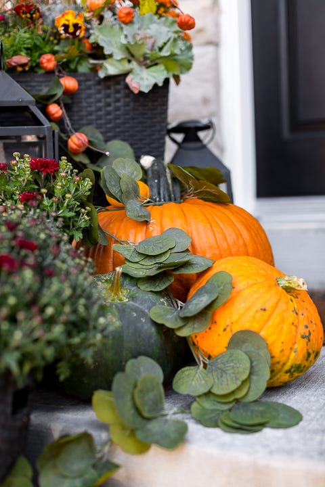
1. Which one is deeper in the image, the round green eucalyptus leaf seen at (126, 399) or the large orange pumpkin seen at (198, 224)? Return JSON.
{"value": "large orange pumpkin"}
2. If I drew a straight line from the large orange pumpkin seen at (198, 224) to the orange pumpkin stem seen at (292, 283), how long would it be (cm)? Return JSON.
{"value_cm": 25.1}
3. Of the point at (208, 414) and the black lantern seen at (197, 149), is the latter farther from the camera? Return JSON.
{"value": true}
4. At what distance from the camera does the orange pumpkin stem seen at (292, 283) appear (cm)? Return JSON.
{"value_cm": 135.9}
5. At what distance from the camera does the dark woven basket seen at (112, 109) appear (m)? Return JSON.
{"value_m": 1.828}
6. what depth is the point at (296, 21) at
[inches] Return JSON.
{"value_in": 97.8}
